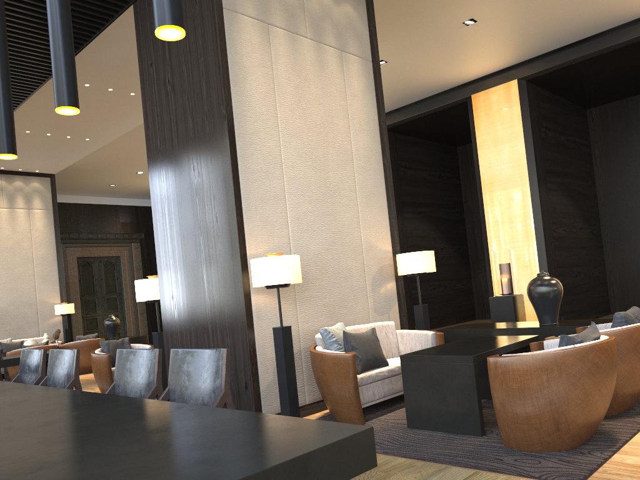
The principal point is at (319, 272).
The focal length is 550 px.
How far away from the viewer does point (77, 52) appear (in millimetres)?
6101

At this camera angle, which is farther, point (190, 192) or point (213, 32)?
point (190, 192)

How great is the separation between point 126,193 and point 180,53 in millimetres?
11890

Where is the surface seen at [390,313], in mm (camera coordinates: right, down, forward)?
(723, 415, 5642)

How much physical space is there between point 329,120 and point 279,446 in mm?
4443

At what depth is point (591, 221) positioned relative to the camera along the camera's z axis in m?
10.7

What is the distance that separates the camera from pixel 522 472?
9.26ft

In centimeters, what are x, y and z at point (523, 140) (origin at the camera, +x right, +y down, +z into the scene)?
(333, -216, 907)

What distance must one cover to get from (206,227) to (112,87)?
14.3 ft

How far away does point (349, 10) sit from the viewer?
5.64 m

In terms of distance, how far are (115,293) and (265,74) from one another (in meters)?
12.9

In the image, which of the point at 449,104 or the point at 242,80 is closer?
the point at 242,80

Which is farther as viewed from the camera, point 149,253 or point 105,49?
point 149,253

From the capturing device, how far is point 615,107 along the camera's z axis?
10752mm

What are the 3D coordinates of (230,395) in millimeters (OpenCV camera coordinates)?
(-387, 531, 2386)

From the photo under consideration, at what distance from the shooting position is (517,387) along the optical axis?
3063mm

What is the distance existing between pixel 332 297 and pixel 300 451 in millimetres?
3896

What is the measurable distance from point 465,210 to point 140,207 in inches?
380

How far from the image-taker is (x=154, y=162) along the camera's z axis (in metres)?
5.13

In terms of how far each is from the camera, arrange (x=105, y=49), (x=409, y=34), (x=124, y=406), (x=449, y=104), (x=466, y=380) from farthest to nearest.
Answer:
(x=449, y=104) > (x=409, y=34) > (x=105, y=49) > (x=466, y=380) > (x=124, y=406)

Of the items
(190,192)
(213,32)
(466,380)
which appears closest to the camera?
(466,380)

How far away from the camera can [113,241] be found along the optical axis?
16.1m

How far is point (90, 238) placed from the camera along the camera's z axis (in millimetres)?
15488
